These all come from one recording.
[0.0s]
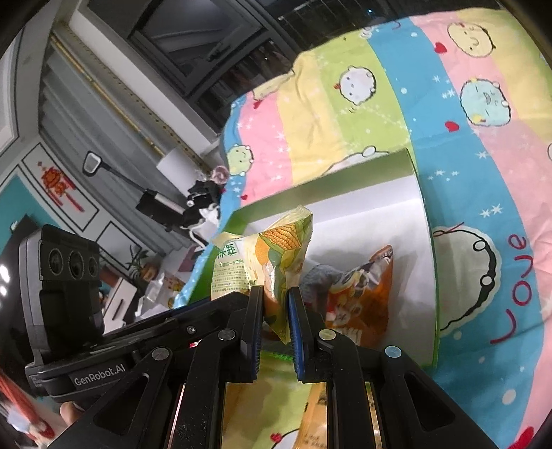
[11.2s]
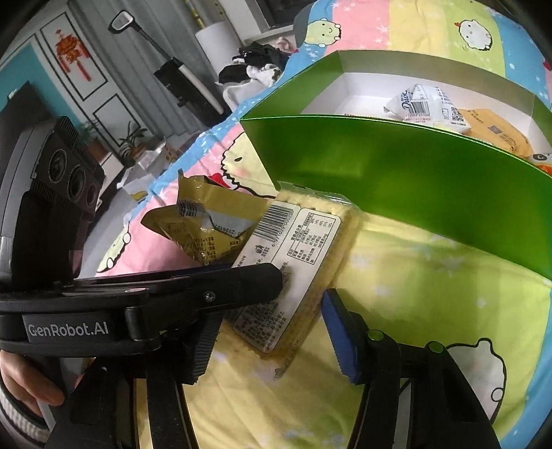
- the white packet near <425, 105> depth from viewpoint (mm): 131
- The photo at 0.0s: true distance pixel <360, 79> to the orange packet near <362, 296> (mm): 372
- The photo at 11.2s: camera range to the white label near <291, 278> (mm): 113
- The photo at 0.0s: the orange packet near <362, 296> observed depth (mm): 144
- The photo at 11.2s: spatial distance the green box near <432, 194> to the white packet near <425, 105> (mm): 103
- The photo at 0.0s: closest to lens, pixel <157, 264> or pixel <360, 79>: pixel <360, 79>
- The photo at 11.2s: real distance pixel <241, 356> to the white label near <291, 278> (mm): 56
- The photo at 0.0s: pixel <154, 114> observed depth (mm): 1053
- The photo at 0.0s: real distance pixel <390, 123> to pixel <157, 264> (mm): 2377
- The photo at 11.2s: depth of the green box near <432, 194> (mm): 92
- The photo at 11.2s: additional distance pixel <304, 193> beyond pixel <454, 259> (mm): 48
